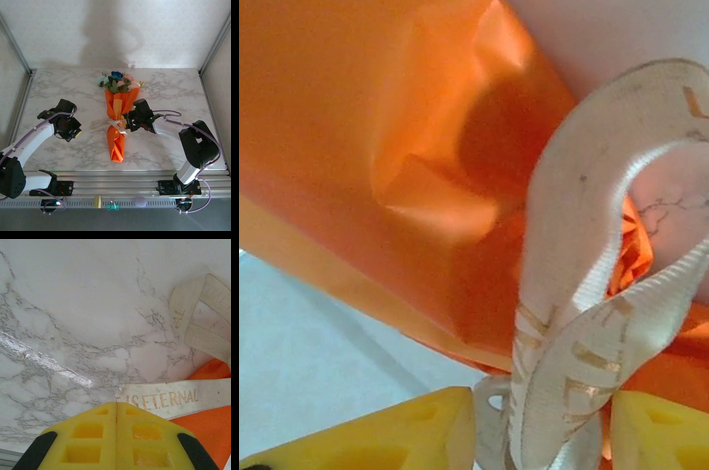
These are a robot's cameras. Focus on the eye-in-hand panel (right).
I need to know if the loose ribbon located at (606, 200) is closer than 200 mm to the camera. (yes/no)
Answer:
Yes.
For the log: distance between the loose ribbon located at (606, 200) and the surface at (645, 142)?
Answer:
~11 mm.
Between the surface at (277, 341) and the surface at (378, 118), how far is it?
Answer:
~722 mm.
Depth to the surface at (645, 142), please.
Answer:
~80 mm.
Is the surface at (564, 103) or the surface at (378, 118) the nearer one?
Answer:
The surface at (378, 118).
For the surface at (277, 341) and the surface at (566, 380), whose distance to the camera is larger?
Answer:
The surface at (277, 341).
Estimate depth: the surface at (448, 449).
Answer:
~74 mm.
I'm checking: the surface at (393, 91) further than 200 mm from the camera? (yes/no)
Answer:
No.
